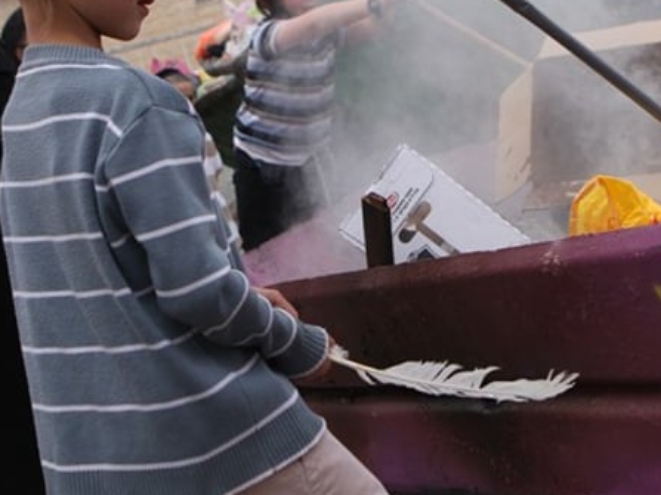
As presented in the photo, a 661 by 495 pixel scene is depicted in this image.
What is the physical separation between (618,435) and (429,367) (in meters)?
0.45

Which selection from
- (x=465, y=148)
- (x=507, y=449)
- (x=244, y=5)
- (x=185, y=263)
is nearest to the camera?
(x=185, y=263)

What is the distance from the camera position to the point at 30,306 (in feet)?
4.89

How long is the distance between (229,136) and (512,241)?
161 inches

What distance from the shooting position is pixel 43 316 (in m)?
1.47

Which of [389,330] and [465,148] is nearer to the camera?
[389,330]

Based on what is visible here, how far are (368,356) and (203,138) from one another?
113 cm

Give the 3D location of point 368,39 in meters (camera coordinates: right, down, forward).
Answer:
(0.17, -0.90, 4.49)

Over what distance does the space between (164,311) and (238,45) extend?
5.11 metres

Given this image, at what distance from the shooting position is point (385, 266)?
2.44 meters

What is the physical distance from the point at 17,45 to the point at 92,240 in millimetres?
2681

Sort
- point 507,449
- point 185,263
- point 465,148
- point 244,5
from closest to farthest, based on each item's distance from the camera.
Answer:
point 185,263 → point 507,449 → point 465,148 → point 244,5

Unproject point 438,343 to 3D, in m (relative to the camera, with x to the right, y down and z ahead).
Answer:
(0.24, 0.21, 2.32)

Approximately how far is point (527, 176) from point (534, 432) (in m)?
1.12

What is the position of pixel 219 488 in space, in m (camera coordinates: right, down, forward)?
(-0.14, 0.31, 1.43)

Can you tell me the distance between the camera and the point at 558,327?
2.04 metres

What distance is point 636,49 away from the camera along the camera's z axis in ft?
9.80

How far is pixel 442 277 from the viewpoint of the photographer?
2233mm

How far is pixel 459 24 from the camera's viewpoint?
4222 millimetres

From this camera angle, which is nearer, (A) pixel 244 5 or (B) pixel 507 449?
(B) pixel 507 449

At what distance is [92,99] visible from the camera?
1411 mm

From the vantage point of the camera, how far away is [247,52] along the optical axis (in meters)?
4.16

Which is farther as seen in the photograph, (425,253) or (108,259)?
(425,253)
